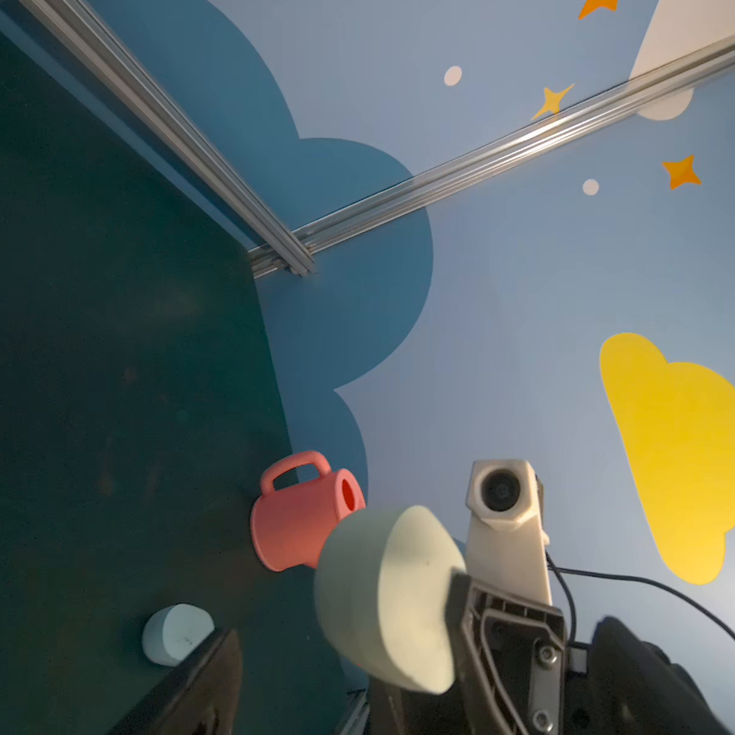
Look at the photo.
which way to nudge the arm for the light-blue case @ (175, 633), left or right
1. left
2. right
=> 1
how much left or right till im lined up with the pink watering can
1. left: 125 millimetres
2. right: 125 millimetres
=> 1
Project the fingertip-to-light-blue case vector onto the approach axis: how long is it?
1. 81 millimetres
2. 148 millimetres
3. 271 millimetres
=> 2
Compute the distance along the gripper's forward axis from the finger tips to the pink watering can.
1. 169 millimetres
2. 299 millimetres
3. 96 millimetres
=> 2
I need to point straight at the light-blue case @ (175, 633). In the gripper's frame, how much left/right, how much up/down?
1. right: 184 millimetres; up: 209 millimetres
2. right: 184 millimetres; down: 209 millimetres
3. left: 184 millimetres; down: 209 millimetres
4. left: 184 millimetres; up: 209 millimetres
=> 3
